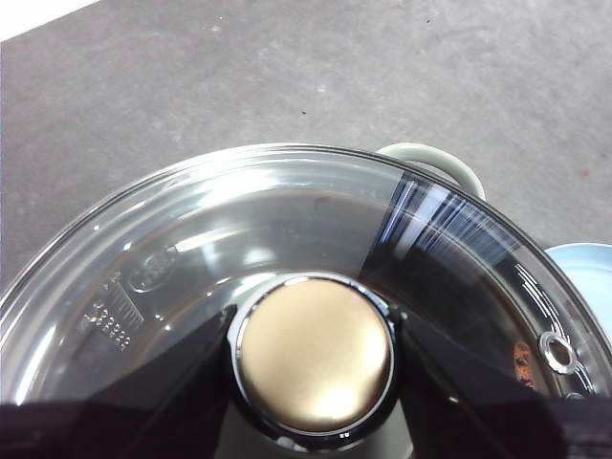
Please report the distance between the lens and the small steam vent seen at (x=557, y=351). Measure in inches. Depth: 6.7 inches.
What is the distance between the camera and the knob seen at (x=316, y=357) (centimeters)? 10.4 centimeters or so.
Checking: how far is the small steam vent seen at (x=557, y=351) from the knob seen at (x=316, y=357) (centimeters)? That's roughly 11.7 centimeters.
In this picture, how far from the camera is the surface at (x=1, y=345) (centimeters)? Around 16.7 centimeters.
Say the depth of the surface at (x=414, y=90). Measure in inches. The camera is 17.9 inches from the surface at (x=414, y=90).
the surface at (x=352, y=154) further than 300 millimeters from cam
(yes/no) No.
